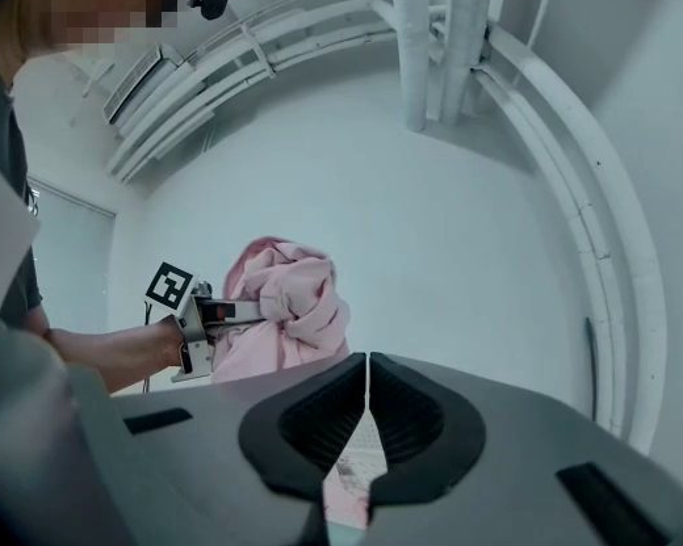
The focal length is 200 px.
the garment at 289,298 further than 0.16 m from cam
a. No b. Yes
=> b
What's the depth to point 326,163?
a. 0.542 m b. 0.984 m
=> b
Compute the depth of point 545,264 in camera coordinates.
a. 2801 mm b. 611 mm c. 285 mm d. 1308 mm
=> b
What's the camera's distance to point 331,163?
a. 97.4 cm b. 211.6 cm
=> a
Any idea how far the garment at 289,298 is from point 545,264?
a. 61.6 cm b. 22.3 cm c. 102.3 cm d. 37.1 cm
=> c
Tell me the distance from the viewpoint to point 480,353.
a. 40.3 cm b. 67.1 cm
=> b
